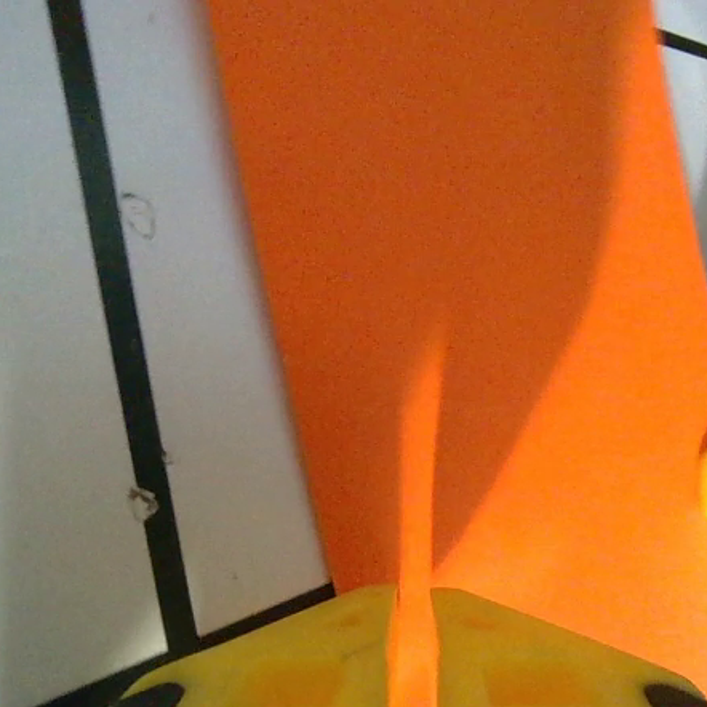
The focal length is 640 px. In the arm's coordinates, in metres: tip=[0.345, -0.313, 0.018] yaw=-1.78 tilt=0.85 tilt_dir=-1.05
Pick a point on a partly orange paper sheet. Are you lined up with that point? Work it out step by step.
Partly orange paper sheet: pixel (471, 208)
Going straight down, the gripper lands at: (382, 608)
Offset right in the picture ~ 0.017 m
Offset up in the picture ~ 0.066 m
Picture right, in the arm's axes = (cos(yaw), sin(yaw)) = (cos(-1.78), sin(-1.78)) = (-0.208, -0.978)
Picture up, in the arm's axes = (-sin(yaw), cos(yaw)) = (0.978, -0.208)
Move = offset right * picture right + offset up * picture up = 0.017 * (-0.208, -0.978) + 0.066 * (0.978, -0.208) = (0.061, -0.030) m
New position = tip + move = (0.345, -0.313) + (0.061, -0.030) = (0.406, -0.343) m
Distance to move = sqrt(0.061**2 + (-0.030)**2) = 0.068 m
Lined up (within 0.02 m)? 0.068 >= 0.02, so no
